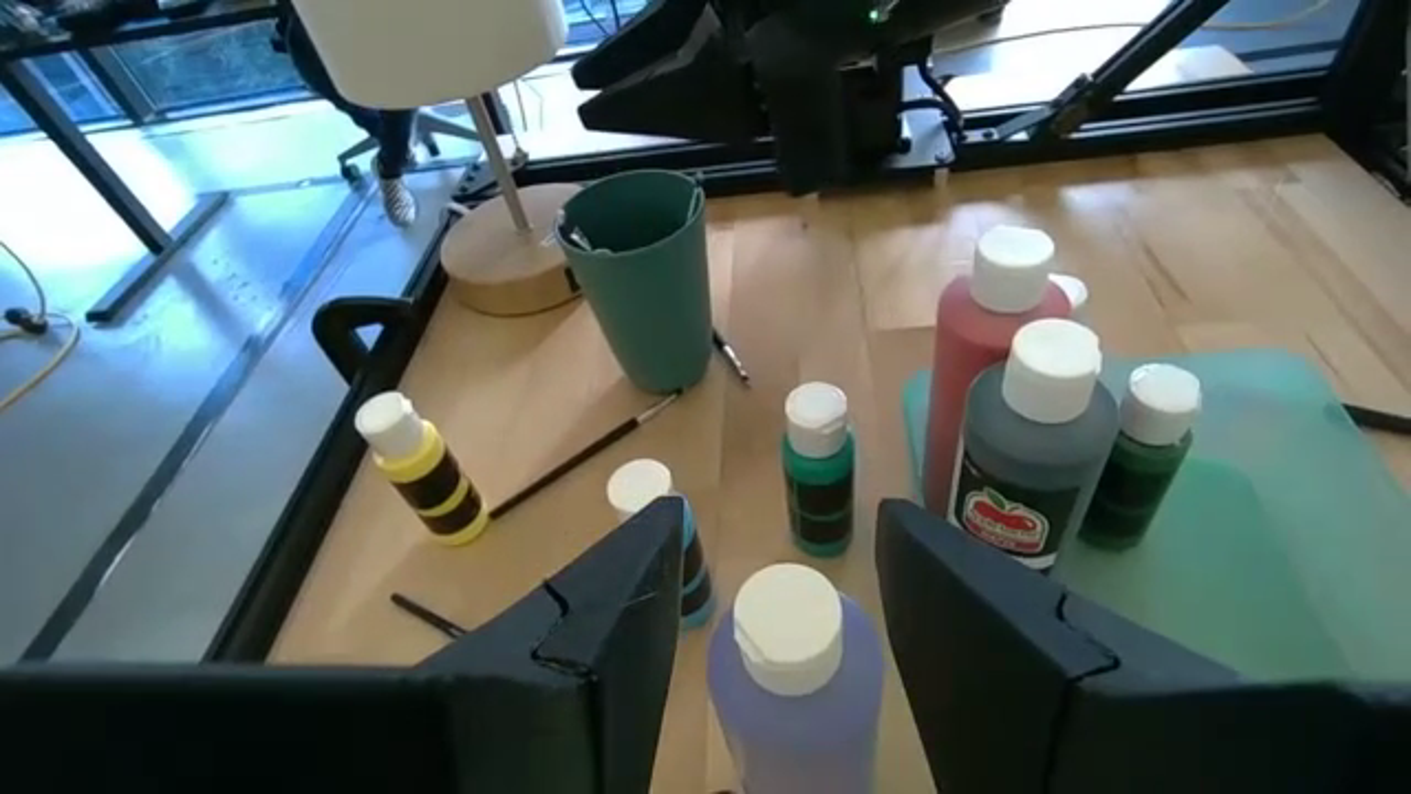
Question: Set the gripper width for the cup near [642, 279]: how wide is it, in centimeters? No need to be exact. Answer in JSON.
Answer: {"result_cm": 7}

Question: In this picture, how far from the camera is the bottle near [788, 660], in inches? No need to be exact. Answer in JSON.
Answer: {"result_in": 7}

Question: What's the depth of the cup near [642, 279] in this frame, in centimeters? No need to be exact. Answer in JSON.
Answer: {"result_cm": 39}

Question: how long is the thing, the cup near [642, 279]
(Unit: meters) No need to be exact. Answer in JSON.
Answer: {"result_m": 0.13}

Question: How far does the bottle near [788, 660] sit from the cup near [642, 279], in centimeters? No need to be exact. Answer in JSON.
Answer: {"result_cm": 26}

